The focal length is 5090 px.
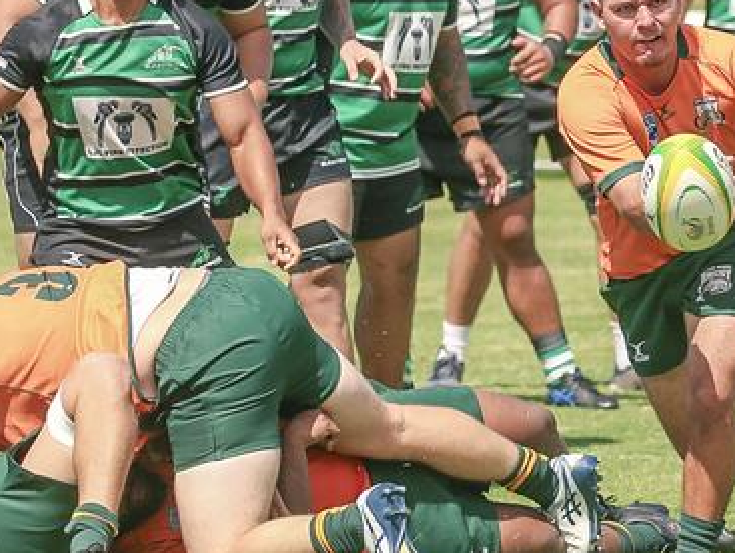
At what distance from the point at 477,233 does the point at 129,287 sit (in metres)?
9.35

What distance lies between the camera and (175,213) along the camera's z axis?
1583cm

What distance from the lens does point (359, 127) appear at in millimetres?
20727

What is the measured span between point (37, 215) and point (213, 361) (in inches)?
130

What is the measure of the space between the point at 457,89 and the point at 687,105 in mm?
6953

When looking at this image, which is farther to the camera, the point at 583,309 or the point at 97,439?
the point at 583,309

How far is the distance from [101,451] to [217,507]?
42 centimetres

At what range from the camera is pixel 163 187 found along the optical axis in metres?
15.8

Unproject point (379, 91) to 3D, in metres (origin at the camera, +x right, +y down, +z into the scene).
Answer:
(0.05, -0.76, 20.76)

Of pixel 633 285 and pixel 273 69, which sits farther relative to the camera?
pixel 273 69

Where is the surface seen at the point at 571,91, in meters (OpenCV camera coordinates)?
(0.56, -0.51, 13.99)

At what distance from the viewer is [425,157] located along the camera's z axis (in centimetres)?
2274

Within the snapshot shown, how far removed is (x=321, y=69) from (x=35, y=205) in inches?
106

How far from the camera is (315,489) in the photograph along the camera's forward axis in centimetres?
1464

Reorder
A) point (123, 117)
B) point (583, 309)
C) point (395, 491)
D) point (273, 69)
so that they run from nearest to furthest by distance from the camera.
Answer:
point (395, 491) < point (123, 117) < point (273, 69) < point (583, 309)

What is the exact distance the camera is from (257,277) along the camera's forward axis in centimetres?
1428

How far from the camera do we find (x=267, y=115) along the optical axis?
19181 mm

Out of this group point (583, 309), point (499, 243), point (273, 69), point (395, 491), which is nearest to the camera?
point (395, 491)

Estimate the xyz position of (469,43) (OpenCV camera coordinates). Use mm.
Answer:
(461, -1053, 22953)

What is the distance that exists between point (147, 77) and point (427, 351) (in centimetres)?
1044

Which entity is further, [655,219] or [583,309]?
[583,309]

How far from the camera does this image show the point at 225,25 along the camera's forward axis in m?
17.8

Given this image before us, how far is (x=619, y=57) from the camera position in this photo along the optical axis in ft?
46.0
